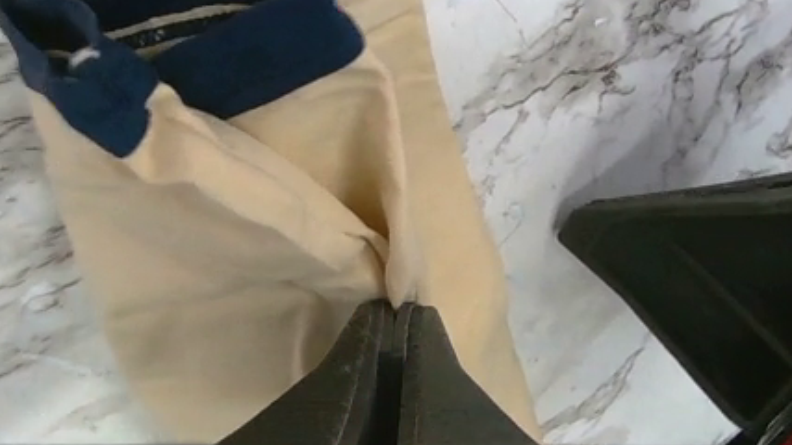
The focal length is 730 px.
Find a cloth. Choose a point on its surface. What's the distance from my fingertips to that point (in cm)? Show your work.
Where the fingertips would meet: pixel (399, 322), depth ~ 14.9 cm
Cloth: pixel (260, 175), depth ~ 13.4 cm
Forward = object depth - fingertip depth = 13.4 - 14.9 = -1.5 cm
Right of the fingertips ~ -2.5 cm
Down from the fingertips ~ -2.9 cm
Distance = sqrt(forward**2 + right**2 + down**2) = sqrt((-1.5)**2 + (-2.5)**2 + (-2.9)**2) = 4.1 cm
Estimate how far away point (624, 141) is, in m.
0.239
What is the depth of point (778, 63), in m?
0.266
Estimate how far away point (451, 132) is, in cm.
19.2
